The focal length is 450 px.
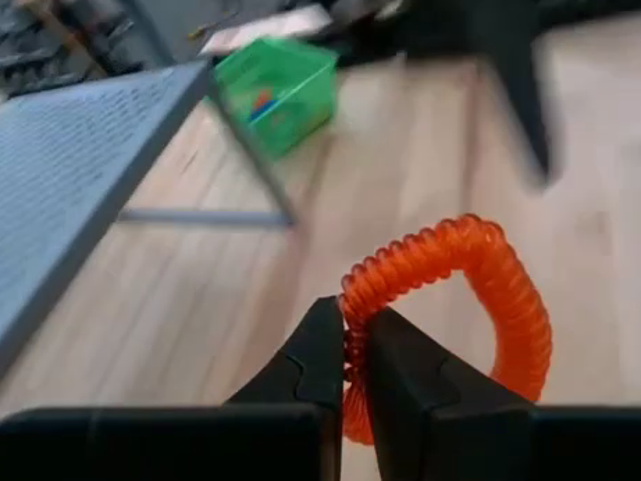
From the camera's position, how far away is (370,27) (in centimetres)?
53.1

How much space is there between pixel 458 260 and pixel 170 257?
36.9cm

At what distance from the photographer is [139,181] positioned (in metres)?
0.245

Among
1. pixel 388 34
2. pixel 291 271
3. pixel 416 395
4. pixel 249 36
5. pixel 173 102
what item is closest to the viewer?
pixel 416 395

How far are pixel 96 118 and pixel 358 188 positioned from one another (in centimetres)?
20.8

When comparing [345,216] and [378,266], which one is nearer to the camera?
[378,266]

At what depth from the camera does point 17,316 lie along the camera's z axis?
0.190 metres

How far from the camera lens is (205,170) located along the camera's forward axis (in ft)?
1.634

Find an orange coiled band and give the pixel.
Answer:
(495, 289)

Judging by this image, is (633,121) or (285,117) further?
(285,117)

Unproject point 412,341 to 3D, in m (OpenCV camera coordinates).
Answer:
(0.016, 0.018, 0.081)

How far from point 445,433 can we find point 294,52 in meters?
0.489

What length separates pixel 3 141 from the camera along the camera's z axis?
0.327 meters

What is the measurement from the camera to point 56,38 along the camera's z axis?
2386 millimetres

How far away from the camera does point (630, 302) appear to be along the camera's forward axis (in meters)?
0.256

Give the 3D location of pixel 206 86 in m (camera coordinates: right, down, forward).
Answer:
(-0.074, -0.099, 0.289)

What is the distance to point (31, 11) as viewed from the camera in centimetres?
227.2

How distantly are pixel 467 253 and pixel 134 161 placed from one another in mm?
201
